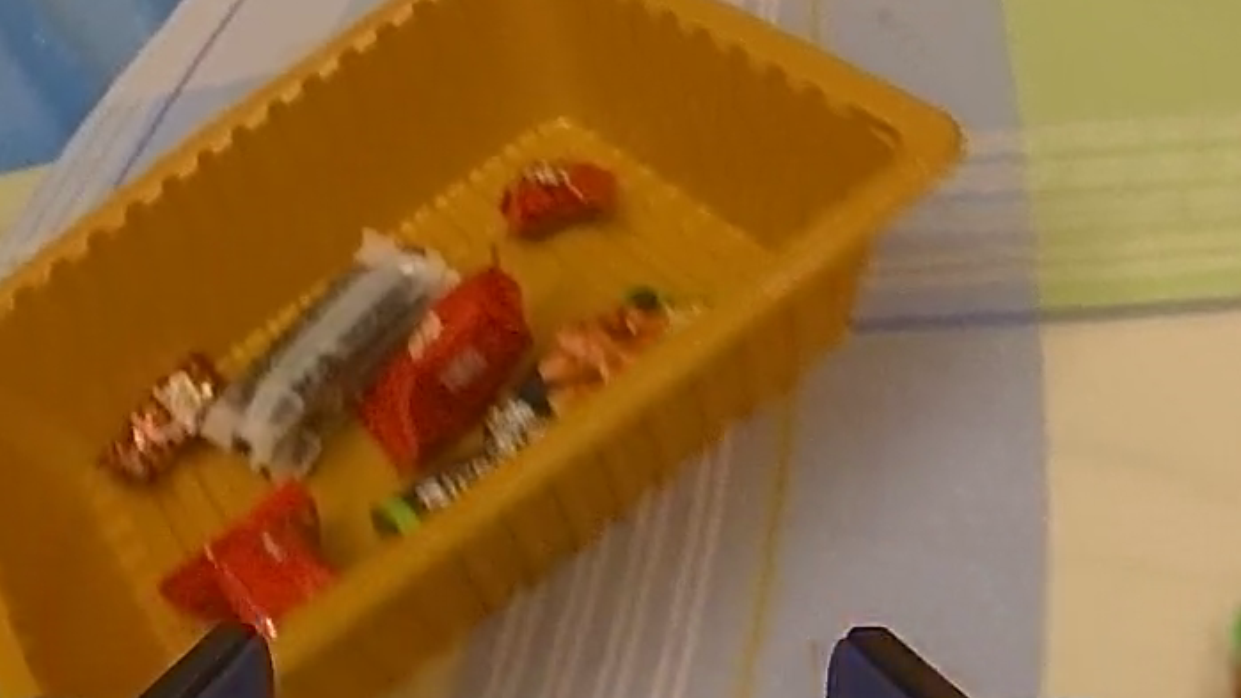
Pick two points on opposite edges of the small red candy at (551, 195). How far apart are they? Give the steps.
Real size ~ 3.8 cm
Edge pixels: (502, 212), (614, 176)
Size in the image = sqrt((614 - 502)**2 + (212 - 176)**2) = 118 px
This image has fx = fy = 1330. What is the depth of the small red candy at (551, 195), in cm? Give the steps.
Depth = focal length * real size / size in the image = 1330 * 3.8 / 118 = 42.8 cm
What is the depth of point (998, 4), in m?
0.452
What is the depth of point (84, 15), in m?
0.986
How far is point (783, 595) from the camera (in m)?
0.319
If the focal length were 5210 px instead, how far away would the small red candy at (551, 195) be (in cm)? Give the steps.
Depth = focal length * real size / size in the image = 5210 * 3.8 / 118 = 167.8 cm
